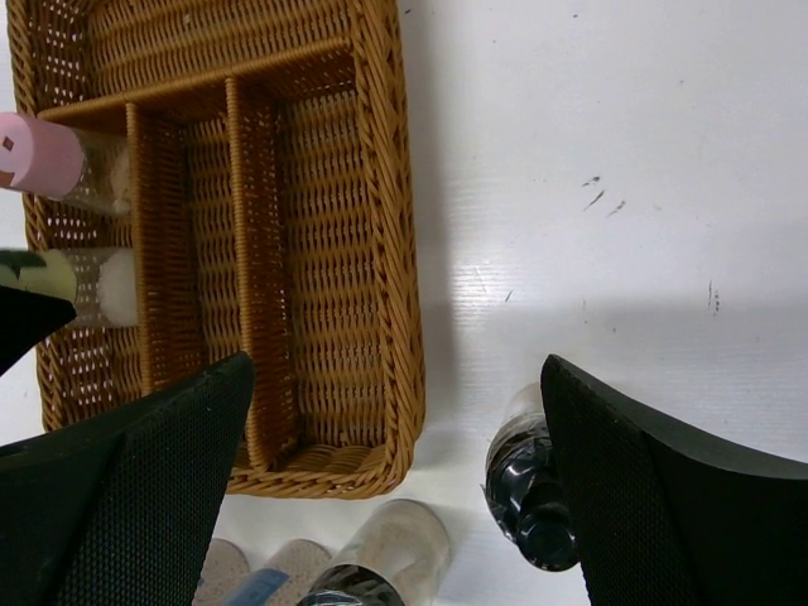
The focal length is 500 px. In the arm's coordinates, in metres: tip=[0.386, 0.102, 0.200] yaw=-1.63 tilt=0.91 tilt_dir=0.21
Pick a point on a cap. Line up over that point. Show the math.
Cap: at (41, 152)
Spot straight below the gripper: (500, 327)
Offset right in the image ≈ -0.255 m
Offset up in the image ≈ 0.107 m
Image right, in the arm's axes = (cos(yaw), sin(yaw)) = (cos(-1.63), sin(-1.63)) = (-0.059, -0.998)
Image up, in the arm's axes = (-sin(yaw), cos(yaw)) = (0.998, -0.059)
Move = offset right × image right + offset up × image up = -0.255 × (-0.059, -0.998) + 0.107 × (0.998, -0.059) = (0.122, 0.248) m
Goal = tip + move = (0.386, 0.102) + (0.122, 0.248) = (0.508, 0.350) m
Distance to move = √(0.122² + 0.248²) = 0.276 m
Lined up to begin with (within 0.02 m)? 0.276 ≥ 0.02, so no
